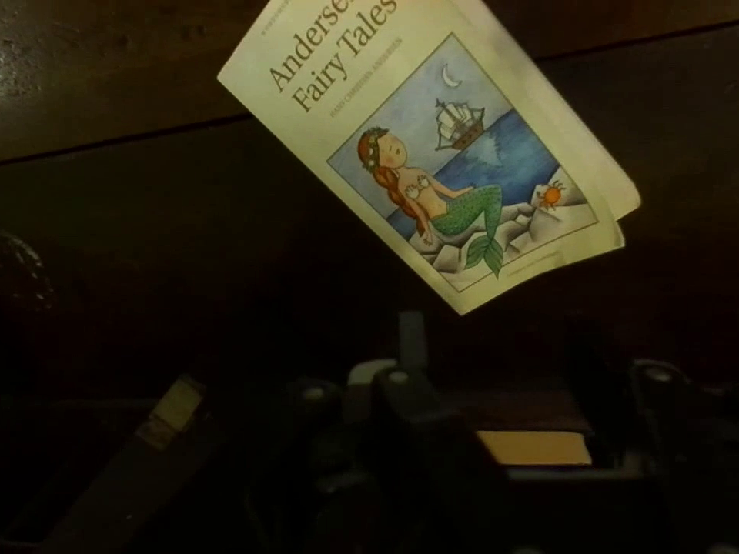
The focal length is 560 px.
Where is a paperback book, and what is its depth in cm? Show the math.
Position in the image: (431, 161)
Endpoints: (356, 215), (519, 48)
Size in pixels = √((519 - 356)² + (215 - 48)²) = 233 px
True size ≈ 12.8 cm
Distance from the camera = focal length · true size / size in pixels = 560 · 12.8 / 233 = 30.8 cm
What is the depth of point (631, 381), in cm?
12.9
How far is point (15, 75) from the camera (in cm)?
37.5
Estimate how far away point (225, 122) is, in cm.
35.4
